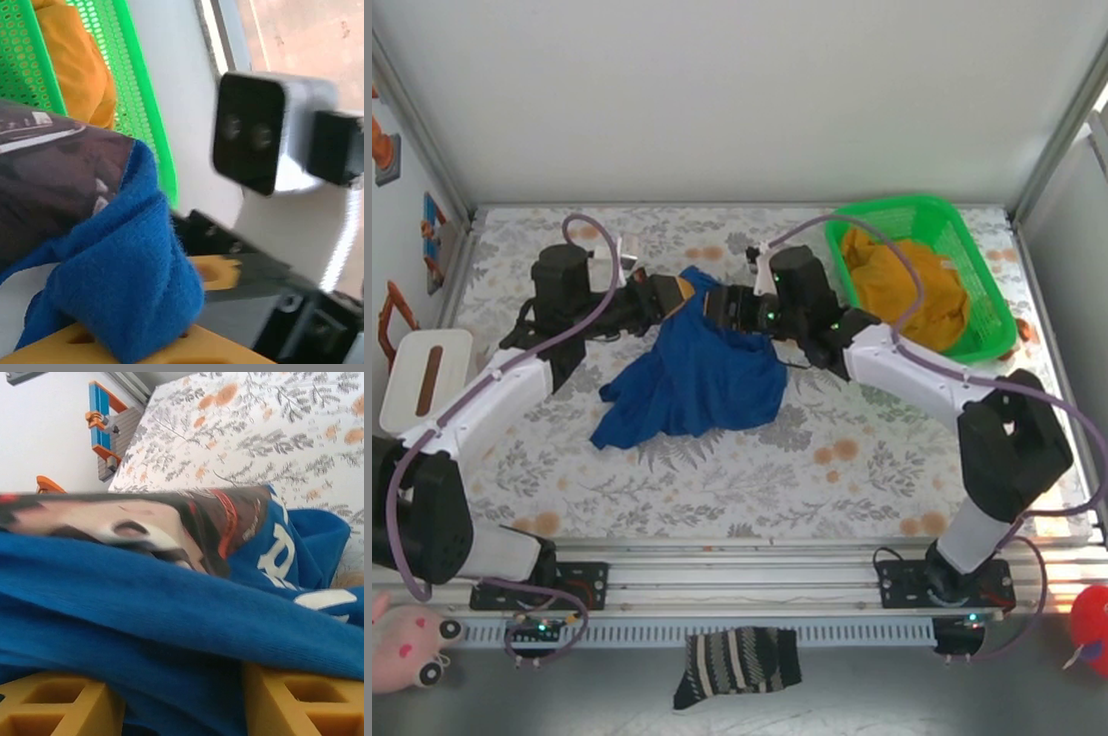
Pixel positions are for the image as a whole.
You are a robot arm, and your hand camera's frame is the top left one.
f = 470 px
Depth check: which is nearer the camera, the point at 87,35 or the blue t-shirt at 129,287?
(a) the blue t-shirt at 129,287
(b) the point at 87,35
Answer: a
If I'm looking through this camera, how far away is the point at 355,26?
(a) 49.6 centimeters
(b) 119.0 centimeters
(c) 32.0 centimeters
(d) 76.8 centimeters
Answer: d
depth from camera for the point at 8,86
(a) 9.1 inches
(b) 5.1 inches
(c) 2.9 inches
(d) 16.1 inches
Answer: d
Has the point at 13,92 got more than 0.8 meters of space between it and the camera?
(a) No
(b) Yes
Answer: a
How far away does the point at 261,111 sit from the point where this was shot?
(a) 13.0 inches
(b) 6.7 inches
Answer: b
